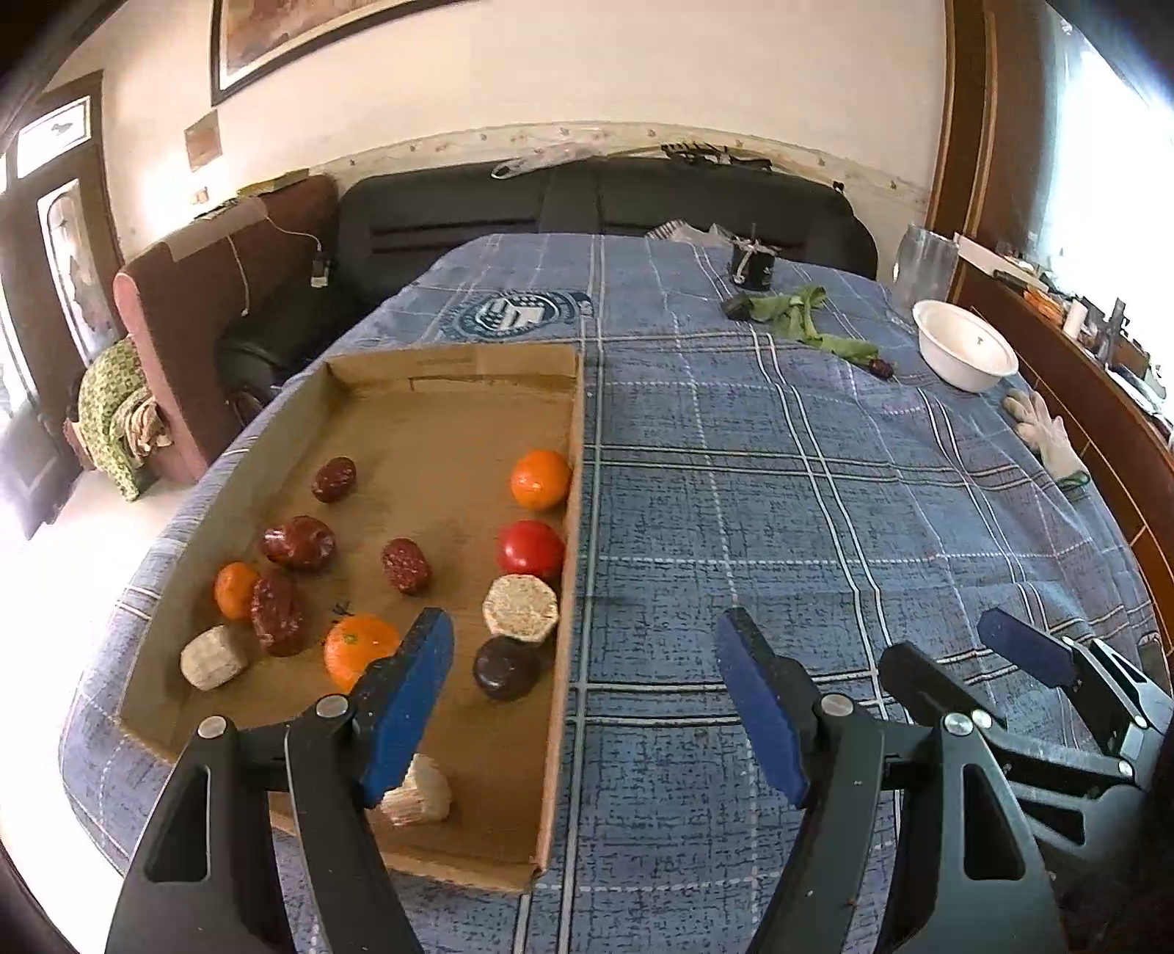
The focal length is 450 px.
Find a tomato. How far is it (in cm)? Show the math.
Location: (532, 550)
Edges: (526, 576), (536, 519)
Size in pixels = √((536 - 526)² + (576 - 519)²) = 58 px
Real size ≈ 2.6 cm
Distance from the camera = focal length · real size / size in pixels = 450 · 2.6 / 58 = 20.2 cm
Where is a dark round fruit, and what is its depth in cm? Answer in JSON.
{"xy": [505, 666], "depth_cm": 16.1}
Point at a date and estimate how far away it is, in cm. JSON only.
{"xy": [276, 613], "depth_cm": 16.2}
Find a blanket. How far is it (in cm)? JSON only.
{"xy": [808, 477], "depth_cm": 26.7}
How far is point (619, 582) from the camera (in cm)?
21.3
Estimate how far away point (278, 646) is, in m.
0.16
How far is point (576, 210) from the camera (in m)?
1.15
